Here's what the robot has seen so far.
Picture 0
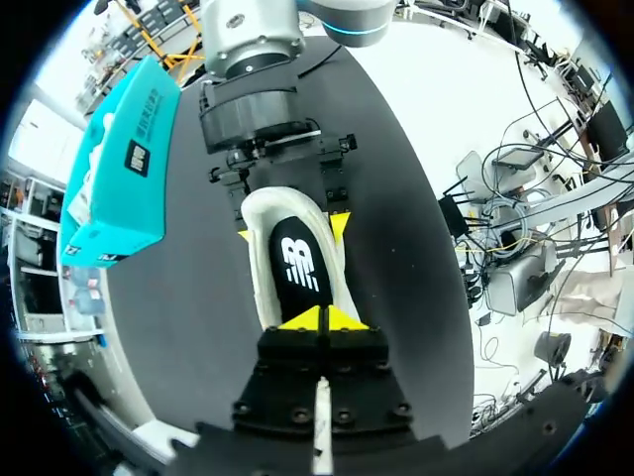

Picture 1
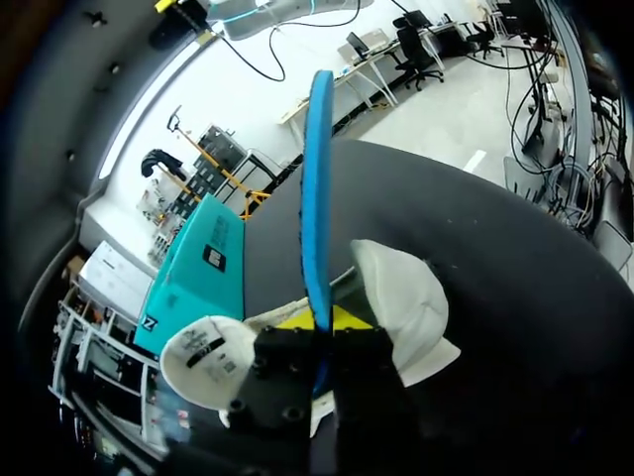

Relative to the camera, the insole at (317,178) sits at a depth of 79 mm.
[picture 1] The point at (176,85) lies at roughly 1846 mm from the camera.
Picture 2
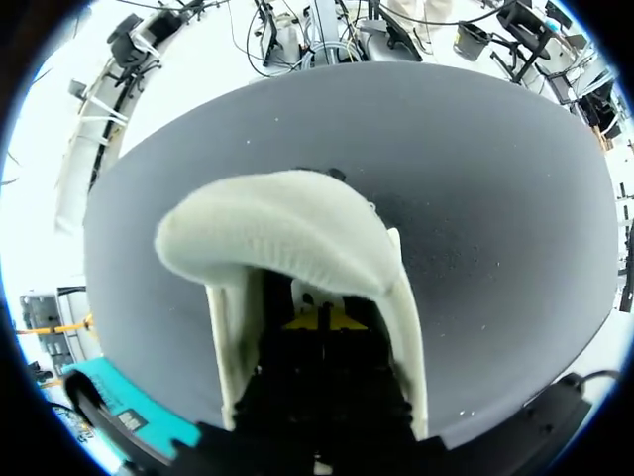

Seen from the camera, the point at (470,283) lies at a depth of 122 mm.
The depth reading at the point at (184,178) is 168 mm.
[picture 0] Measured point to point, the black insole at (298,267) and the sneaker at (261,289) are 45 mm apart.
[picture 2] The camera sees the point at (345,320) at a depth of 94 mm.
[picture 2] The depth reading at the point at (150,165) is 185 mm.
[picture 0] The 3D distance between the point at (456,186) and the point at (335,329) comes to 1026 mm.
